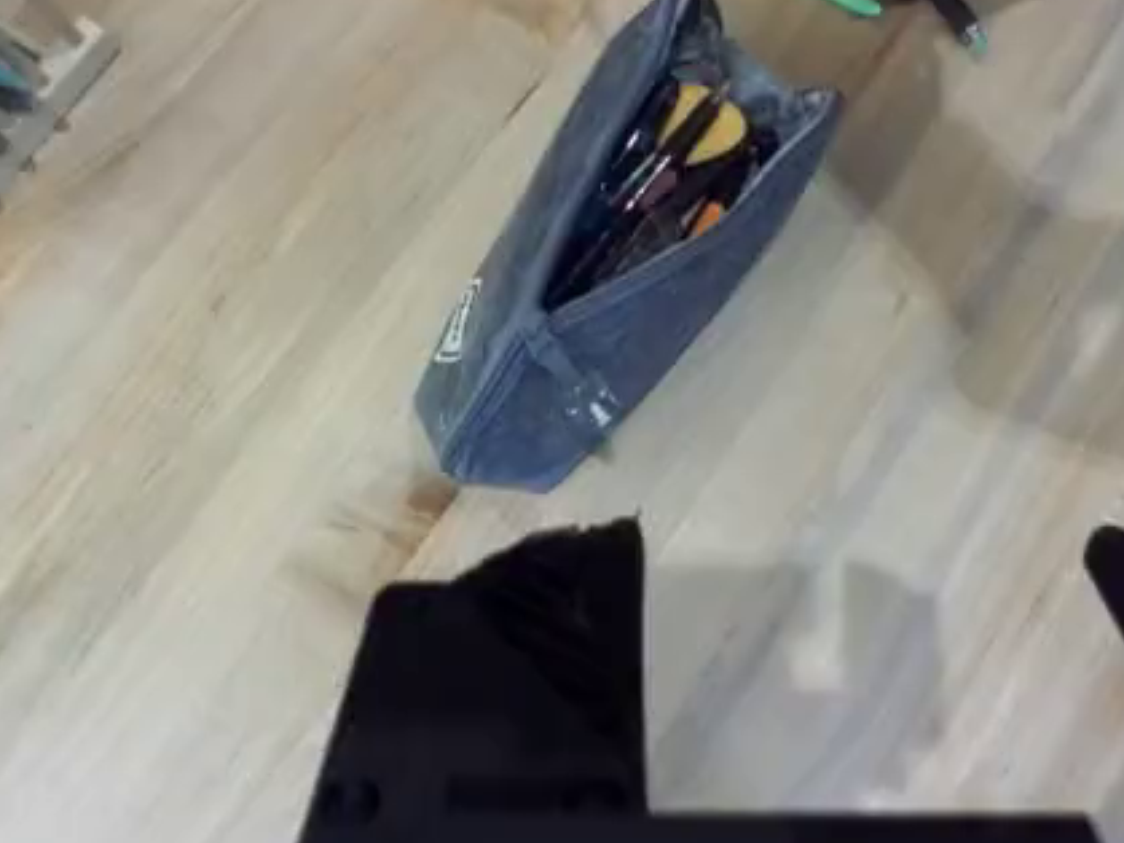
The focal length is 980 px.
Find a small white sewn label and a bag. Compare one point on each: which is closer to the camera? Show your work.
Small white sewn label: at (449, 353), depth: about 41.5 cm
Bag: at (537, 379), depth: about 37.6 cm
Depths: 37.6 < 41.5
Answer: bag
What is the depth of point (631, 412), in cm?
45.7
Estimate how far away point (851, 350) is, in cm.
47.0
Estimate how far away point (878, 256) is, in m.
0.479
